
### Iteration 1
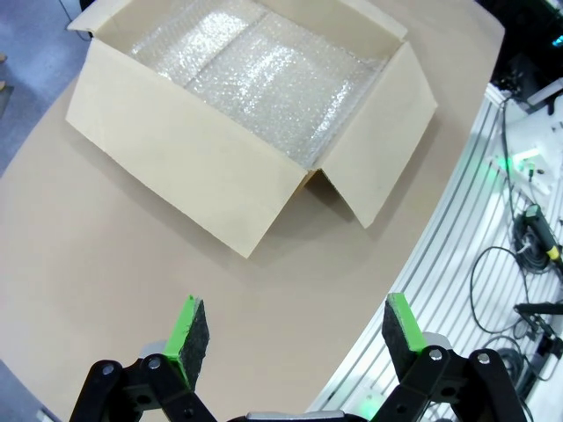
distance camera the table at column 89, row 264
The z-distance from the camera to the table at column 89, row 264 is 37.7 centimeters.
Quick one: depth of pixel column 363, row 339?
The distance between the lens and pixel column 363, row 339 is 54.1 centimeters.

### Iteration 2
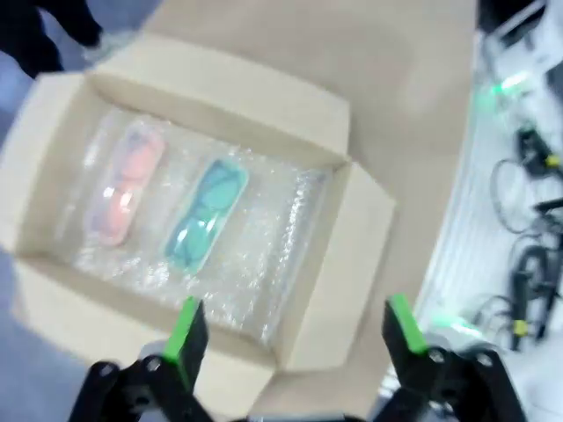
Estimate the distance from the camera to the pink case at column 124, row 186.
The pink case at column 124, row 186 appears at a camera distance of 40.9 centimeters.
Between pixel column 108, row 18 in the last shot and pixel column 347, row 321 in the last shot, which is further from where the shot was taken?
Between pixel column 108, row 18 in the last shot and pixel column 347, row 321 in the last shot, the one that lies farther from the camera is pixel column 108, row 18 in the last shot.
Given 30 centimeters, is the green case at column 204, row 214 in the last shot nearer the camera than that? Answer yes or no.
no
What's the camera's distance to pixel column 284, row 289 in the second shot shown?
From the lens, pixel column 284, row 289 in the second shot shown is about 43.0 centimeters away.
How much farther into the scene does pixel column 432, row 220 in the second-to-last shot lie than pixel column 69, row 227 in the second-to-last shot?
The difference in camera distance, pixel column 432, row 220 in the second-to-last shot minus pixel column 69, row 227 in the second-to-last shot, is 22.3 centimeters.
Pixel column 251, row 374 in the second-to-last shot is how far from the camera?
The camera is separated from pixel column 251, row 374 in the second-to-last shot by 38.0 centimeters.
